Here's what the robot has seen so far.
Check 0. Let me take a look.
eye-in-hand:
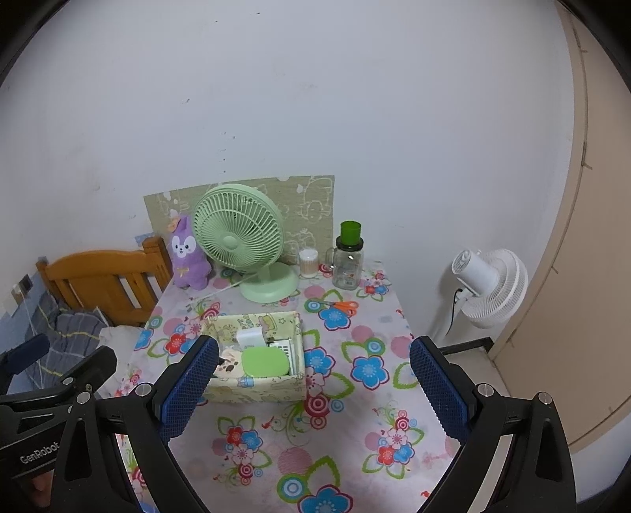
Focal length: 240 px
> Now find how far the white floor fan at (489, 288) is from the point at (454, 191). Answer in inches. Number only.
13.3
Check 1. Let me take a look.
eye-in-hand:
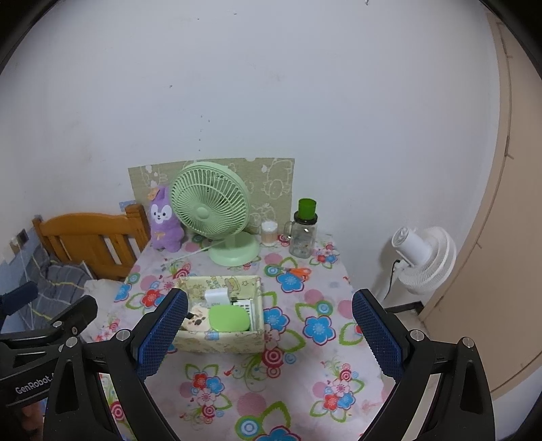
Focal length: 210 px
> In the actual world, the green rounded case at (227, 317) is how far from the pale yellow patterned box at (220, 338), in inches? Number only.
3.2
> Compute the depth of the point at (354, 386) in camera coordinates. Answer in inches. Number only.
12.8
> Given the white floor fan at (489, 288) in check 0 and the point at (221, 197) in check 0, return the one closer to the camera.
point at (221, 197) in check 0
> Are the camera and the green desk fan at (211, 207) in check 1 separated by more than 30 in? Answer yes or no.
No.
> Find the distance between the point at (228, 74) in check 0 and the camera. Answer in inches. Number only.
17.4
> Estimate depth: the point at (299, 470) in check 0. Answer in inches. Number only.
12.0
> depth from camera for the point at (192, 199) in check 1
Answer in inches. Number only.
18.5
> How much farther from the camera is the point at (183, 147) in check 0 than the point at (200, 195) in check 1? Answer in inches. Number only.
3.2
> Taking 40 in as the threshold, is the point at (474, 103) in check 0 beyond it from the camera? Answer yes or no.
No.
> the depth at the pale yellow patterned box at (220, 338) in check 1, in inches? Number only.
13.6
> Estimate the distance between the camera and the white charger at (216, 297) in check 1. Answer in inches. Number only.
18.1
